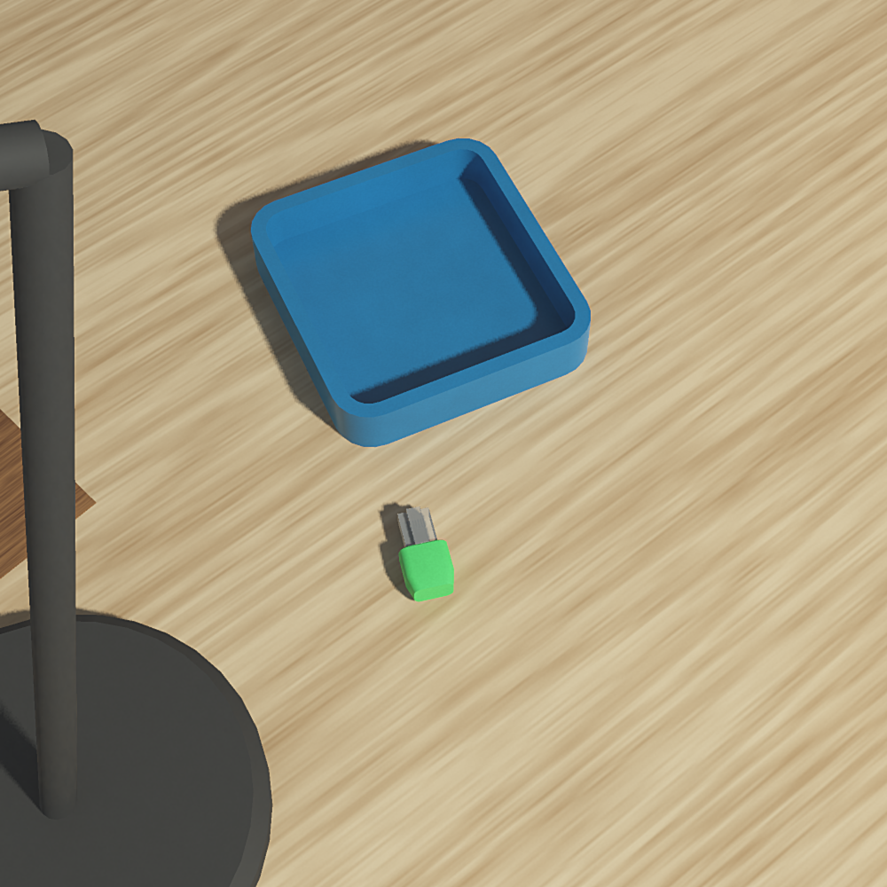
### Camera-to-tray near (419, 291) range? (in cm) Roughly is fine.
66 cm

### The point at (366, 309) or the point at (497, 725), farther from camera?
The point at (366, 309)

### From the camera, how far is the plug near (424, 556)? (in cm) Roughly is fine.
59 cm

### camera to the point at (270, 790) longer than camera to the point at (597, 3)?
No

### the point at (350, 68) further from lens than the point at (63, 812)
Yes

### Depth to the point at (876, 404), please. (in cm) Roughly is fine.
64 cm

